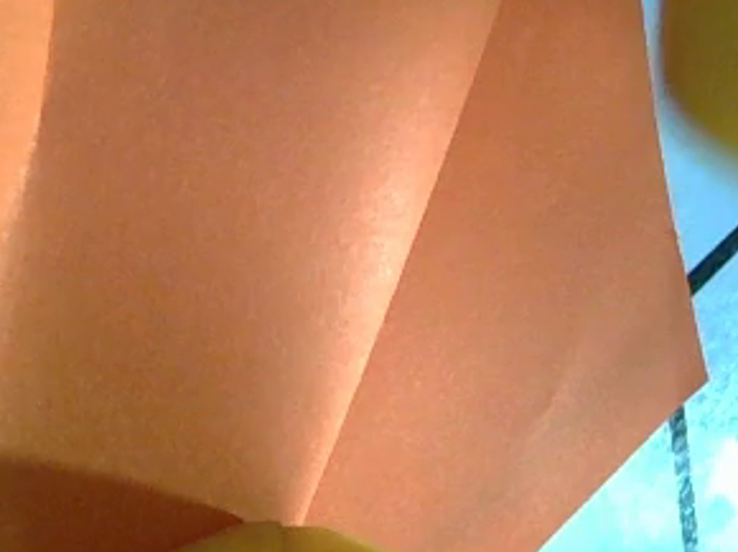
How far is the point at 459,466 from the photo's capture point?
0.375ft

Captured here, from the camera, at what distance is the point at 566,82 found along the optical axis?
11.4 cm

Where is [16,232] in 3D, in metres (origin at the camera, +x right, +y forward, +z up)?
(-0.025, 0.068, 0.003)

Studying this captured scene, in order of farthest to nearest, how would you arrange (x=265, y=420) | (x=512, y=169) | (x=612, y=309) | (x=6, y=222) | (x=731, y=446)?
(x=731, y=446) > (x=612, y=309) > (x=512, y=169) > (x=265, y=420) > (x=6, y=222)

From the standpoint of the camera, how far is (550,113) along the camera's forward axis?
113 mm

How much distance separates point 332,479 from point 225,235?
3.0 centimetres

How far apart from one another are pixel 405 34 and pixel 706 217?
0.069 metres

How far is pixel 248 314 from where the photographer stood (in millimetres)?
85

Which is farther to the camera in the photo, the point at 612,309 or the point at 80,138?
the point at 612,309

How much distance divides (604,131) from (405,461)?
0.046m

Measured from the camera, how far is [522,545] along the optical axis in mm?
127

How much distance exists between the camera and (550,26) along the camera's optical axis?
0.361 feet

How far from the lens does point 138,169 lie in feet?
0.244

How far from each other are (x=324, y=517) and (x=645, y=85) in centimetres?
6.6

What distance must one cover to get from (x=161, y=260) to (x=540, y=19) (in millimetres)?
53

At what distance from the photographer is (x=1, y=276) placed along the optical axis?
0.068 meters

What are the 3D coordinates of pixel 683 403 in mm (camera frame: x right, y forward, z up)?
(44, 151, -18)

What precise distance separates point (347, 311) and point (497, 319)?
1.00 inches

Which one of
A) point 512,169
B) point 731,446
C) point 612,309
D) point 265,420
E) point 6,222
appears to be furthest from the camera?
point 731,446

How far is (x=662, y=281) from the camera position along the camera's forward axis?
13.9 centimetres

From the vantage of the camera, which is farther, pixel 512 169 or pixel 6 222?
pixel 512 169

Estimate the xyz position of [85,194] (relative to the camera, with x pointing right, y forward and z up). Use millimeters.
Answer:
(-21, 72, 6)

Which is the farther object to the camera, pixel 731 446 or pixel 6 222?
pixel 731 446
